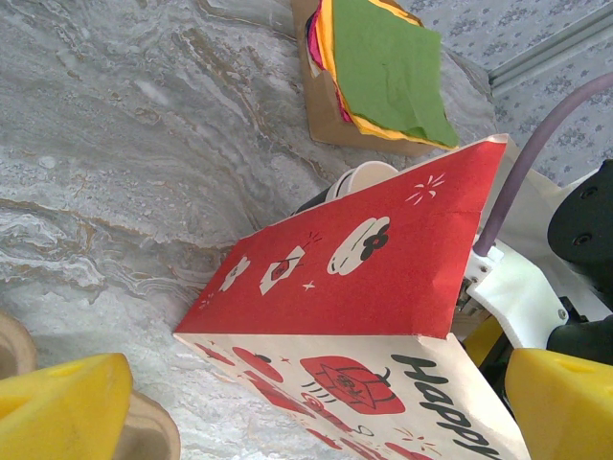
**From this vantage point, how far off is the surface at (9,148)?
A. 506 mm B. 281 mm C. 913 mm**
B.

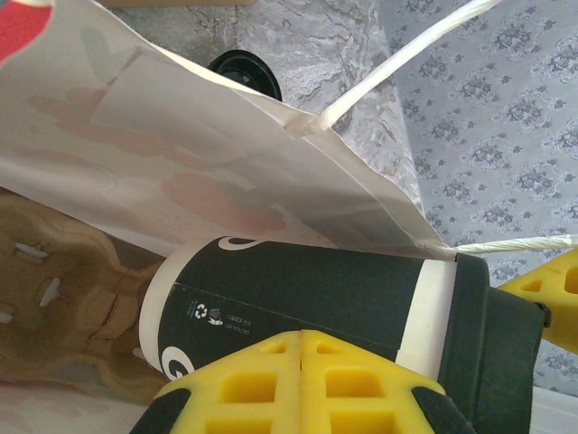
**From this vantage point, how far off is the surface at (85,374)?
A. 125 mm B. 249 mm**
B.

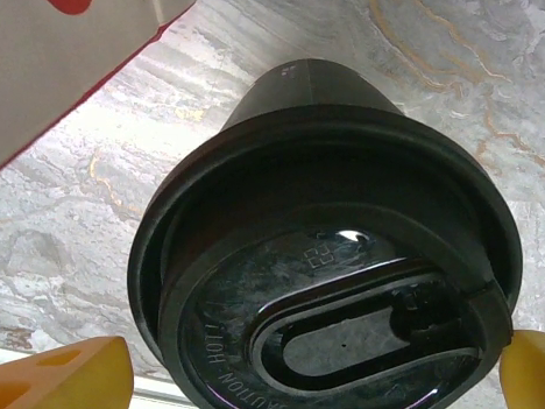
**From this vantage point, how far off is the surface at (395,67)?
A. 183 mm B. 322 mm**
A.

